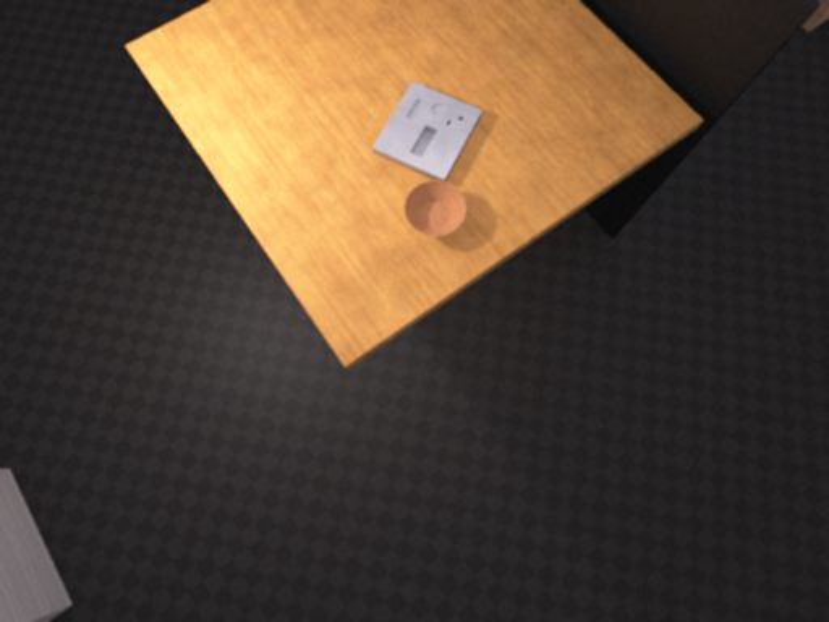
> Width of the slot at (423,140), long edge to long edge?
2.6 centimetres
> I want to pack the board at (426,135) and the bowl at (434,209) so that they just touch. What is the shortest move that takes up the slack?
1.7 centimetres
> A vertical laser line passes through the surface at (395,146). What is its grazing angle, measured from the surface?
89 deg
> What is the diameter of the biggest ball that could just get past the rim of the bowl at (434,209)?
11.0 centimetres
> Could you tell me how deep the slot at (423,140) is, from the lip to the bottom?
1.6 centimetres
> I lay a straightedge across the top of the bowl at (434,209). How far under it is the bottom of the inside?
2.8 centimetres
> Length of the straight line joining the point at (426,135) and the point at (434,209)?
16.4 centimetres
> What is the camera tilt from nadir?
17 deg
